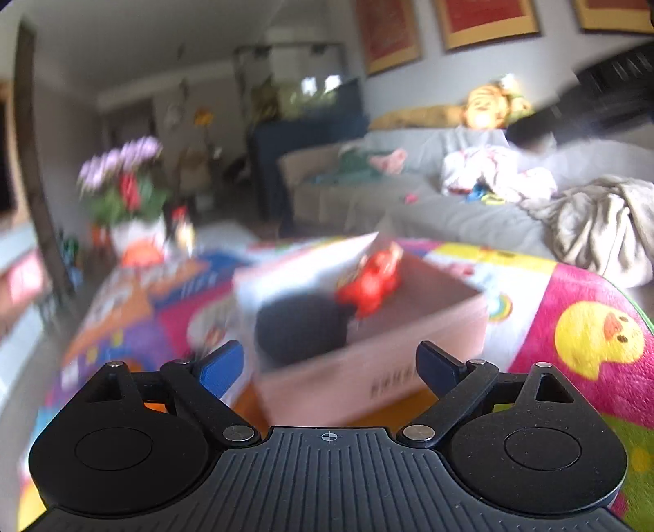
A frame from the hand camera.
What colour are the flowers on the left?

Light purple

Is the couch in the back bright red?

No, it's grey.

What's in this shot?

A living room seen past black gripper jaws, with an open box holding a couple of items on a colourful cartoon mat and a couch behind it.

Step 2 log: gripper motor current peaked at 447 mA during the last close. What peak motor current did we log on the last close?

447 mA

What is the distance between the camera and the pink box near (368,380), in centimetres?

approx. 20.7 cm

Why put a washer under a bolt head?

It spreads the clamping load and protects the surface underneath.

